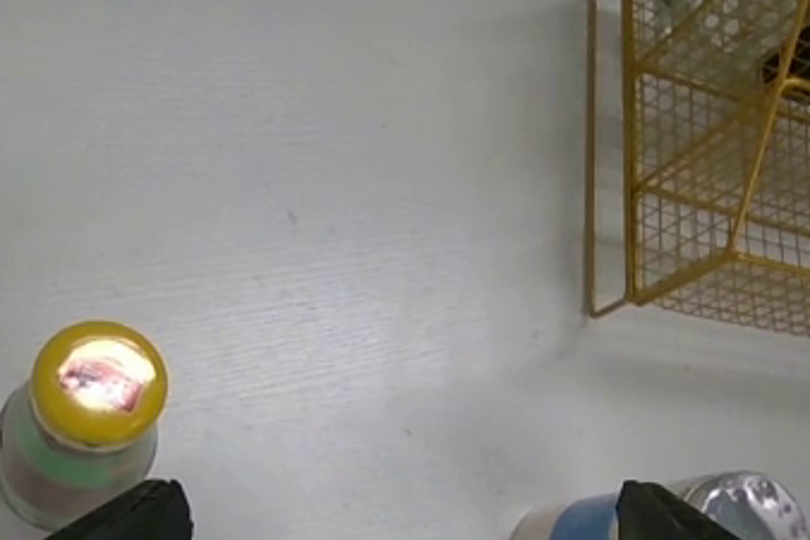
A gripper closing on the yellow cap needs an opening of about 3 centimeters.
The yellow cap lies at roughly 24 centimeters from the camera.
